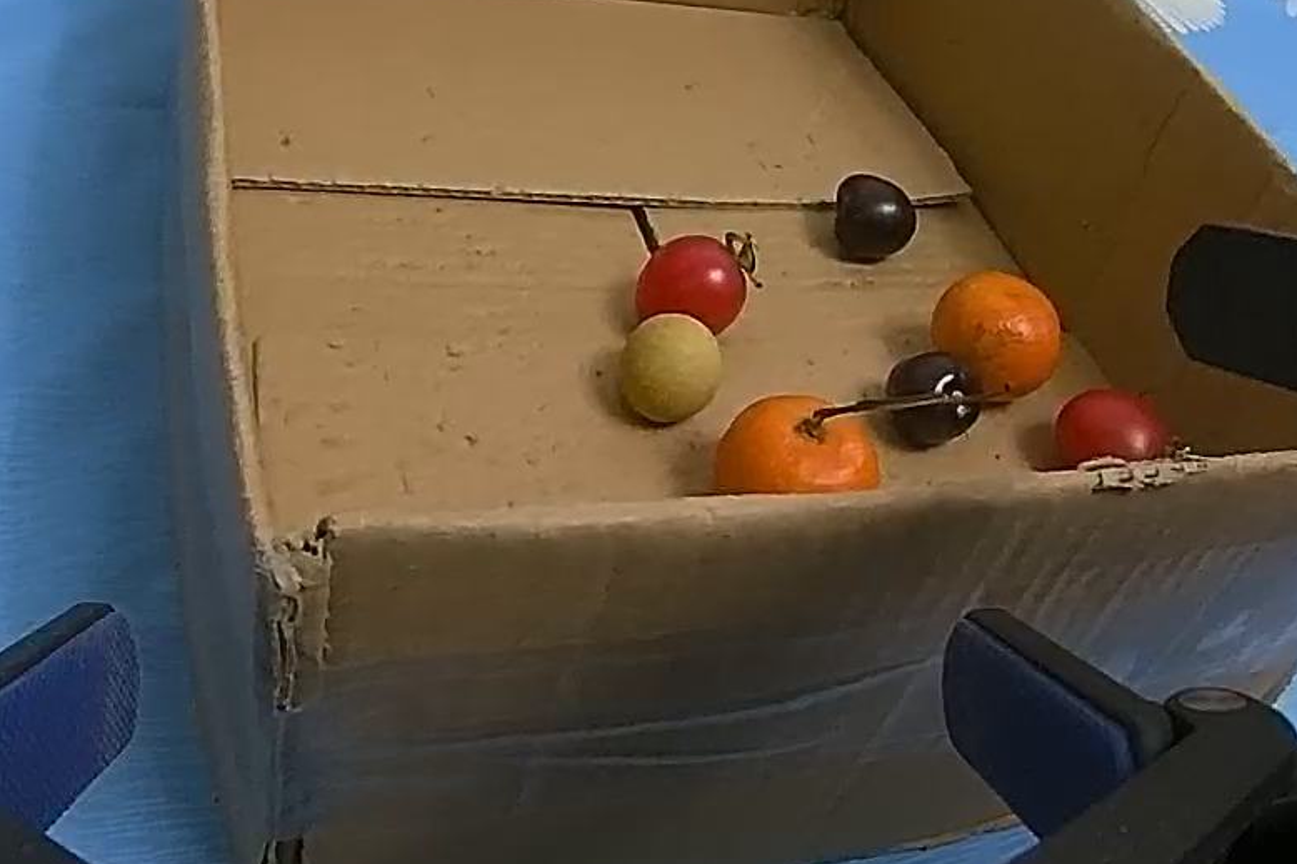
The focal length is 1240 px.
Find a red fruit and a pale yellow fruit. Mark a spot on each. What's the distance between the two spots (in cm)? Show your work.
Red fruit: pixel (689, 277), depth ≈ 34.8 cm
Pale yellow fruit: pixel (671, 359), depth ≈ 32.2 cm
Offset across the image ≈ 2.3 cm
Depth offset = 34.8 - 32.2 = 2.6 cm
Total distance = √(offset across the image² + depth offset²) = √(2.3² + 2.6²) = 3.5 cm
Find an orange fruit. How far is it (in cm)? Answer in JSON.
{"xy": [996, 322], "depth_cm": 34.2}
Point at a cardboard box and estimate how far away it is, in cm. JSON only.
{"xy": [522, 14], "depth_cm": 47.5}
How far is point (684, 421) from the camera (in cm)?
33.1
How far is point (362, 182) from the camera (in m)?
0.38
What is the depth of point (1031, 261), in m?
0.42
